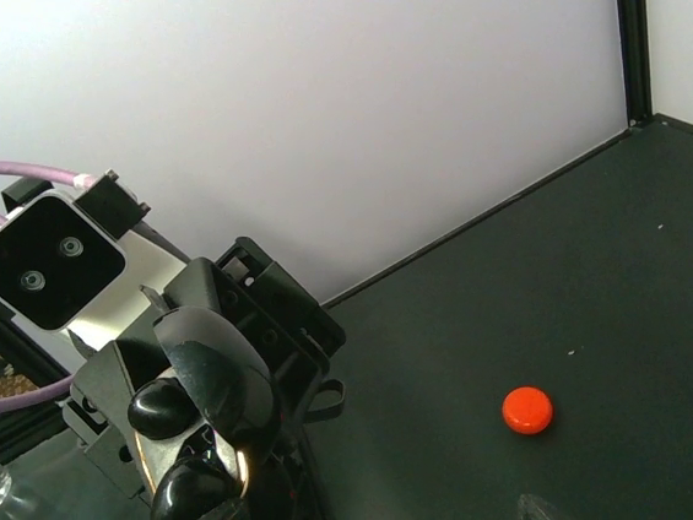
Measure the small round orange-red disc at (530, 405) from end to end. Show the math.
True size ≈ 4.9 cm
Edge pixels: (509, 427), (543, 393)
Apparent size = √((543 − 509)² + (427 − 393)²) = 48 px
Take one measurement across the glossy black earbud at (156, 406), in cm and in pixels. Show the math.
True size ≈ 1.5 cm
Edge pixels: (142, 386), (176, 434)
Apparent size = √((176 − 142)² + (434 − 386)²) = 59 px
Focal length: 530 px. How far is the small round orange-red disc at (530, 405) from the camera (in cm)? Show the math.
Depth = focal length × true size ÷ apparent size = 530 × 4.9 ÷ 48 = 54.1 cm
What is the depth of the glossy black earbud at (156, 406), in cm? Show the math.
Depth = focal length × true size ÷ apparent size = 530 × 1.5 ÷ 59 = 13.5 cm
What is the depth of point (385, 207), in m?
0.826
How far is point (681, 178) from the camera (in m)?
0.735
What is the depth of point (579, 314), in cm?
62.2
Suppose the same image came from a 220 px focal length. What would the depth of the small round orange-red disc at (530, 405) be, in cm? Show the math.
Depth = focal length × true size ÷ apparent size = 220 × 4.9 ÷ 48 = 22.5 cm
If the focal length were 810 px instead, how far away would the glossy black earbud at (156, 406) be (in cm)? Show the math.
Depth = focal length × true size ÷ apparent size = 810 × 1.5 ÷ 59 = 20.6 cm
